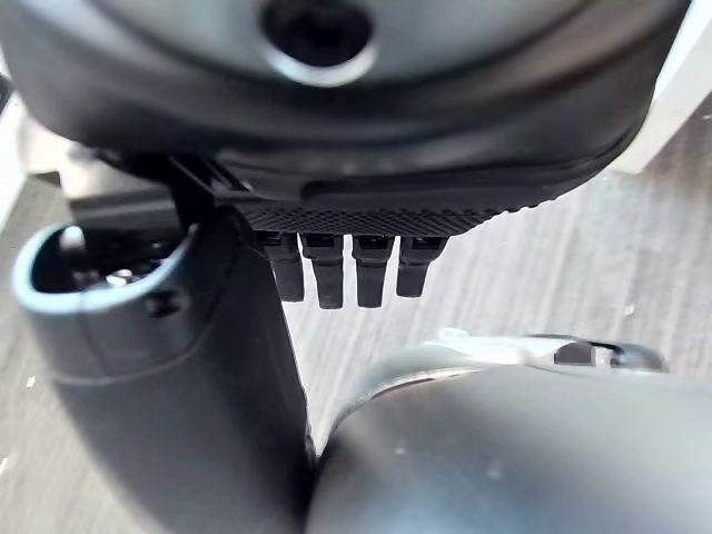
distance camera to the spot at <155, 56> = 1.5 in
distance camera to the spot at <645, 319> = 22.4 in
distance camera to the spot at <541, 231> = 25.3 in
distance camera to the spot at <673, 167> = 23.9 in
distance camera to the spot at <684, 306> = 21.9 in
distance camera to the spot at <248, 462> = 2.5 in
